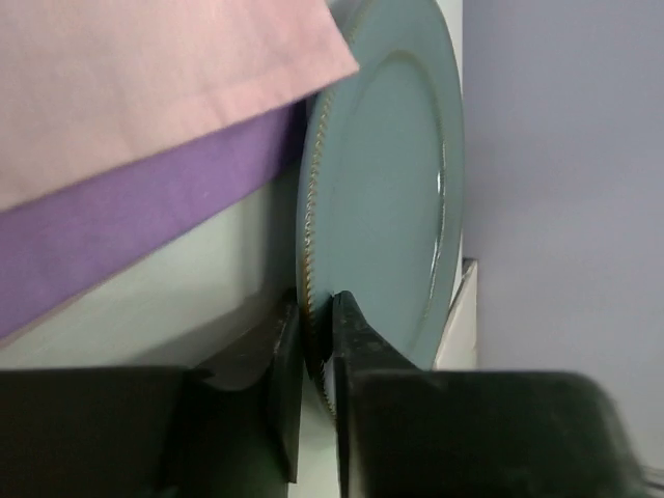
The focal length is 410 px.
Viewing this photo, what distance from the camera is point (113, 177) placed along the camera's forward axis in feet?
0.258

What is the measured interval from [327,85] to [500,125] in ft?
1.146

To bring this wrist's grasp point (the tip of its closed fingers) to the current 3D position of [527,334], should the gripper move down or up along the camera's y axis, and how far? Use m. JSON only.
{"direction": "down", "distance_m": 0.085}

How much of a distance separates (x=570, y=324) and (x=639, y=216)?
150 millimetres

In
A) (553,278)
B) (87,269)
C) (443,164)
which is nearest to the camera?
(87,269)

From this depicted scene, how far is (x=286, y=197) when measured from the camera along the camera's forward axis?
0.431 ft

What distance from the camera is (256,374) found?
0.076 m

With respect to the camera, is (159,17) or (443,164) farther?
(443,164)

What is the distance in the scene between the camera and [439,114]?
238mm

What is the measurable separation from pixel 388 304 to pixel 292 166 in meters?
0.106

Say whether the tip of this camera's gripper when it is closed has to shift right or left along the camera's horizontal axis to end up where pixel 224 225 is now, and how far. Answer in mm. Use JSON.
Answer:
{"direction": "left", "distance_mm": 23}

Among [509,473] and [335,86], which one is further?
[335,86]

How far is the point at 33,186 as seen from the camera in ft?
0.215

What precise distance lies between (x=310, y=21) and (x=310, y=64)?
0.046 ft

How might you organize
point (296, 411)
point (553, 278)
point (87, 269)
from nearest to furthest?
point (87, 269), point (296, 411), point (553, 278)

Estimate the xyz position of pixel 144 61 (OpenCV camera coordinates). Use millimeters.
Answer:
(-38, -39, 81)

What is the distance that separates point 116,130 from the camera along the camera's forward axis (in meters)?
0.077

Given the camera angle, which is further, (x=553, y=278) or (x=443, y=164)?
(x=553, y=278)

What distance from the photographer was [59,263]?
71 mm

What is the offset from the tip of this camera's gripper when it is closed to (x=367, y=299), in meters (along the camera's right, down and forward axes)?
(0.021, 0.004, 0.037)

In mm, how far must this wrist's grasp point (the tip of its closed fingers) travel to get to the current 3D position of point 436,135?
147

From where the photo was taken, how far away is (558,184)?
0.416 metres

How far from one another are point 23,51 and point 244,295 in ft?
0.243

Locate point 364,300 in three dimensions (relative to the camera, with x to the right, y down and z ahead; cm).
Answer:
(1.3, 2.0, 18.3)

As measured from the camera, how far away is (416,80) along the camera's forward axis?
20.1cm

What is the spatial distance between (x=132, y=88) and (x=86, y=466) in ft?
0.237

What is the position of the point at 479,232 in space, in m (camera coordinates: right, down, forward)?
(0.171, -0.026, 0.479)
